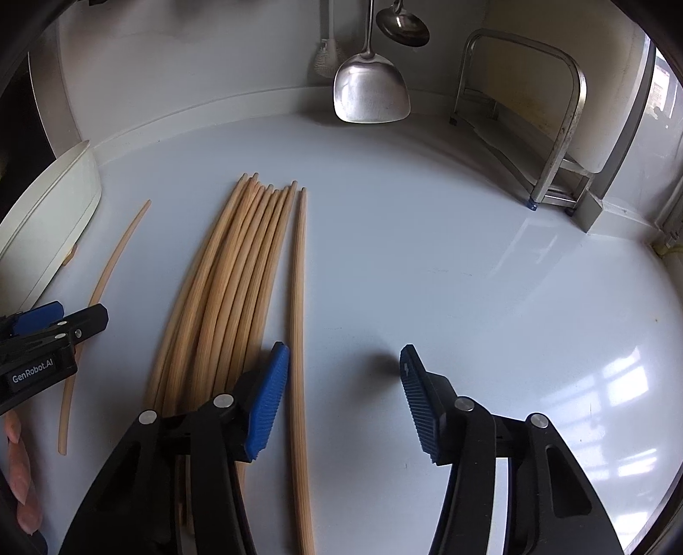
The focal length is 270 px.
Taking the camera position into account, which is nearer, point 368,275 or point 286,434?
point 286,434

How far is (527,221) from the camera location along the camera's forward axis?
19.7 cm

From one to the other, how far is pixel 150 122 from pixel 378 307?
1.527 feet

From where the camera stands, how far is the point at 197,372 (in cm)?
10.8

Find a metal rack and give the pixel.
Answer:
(558,126)

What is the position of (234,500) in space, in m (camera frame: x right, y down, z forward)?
(-0.025, 0.050, 0.040)

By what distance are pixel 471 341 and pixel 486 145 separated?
0.253 meters

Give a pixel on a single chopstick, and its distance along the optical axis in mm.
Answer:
[298,324], 134 mm

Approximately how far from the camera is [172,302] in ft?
0.467

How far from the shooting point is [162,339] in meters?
0.127

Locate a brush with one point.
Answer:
(327,57)

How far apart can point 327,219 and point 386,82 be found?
214 mm

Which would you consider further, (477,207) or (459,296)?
(477,207)

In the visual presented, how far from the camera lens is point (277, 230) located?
0.172 metres

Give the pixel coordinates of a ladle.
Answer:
(402, 23)

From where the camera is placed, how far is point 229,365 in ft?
0.384

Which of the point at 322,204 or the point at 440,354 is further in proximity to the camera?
the point at 322,204

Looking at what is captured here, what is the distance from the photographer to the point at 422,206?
197mm

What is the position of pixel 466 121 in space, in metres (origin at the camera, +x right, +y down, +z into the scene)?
(0.171, -0.216, 0.290)

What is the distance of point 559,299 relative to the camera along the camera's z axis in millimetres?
146

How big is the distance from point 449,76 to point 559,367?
1.338 ft

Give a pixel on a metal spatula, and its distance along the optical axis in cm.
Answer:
[370,87], 25.4 cm
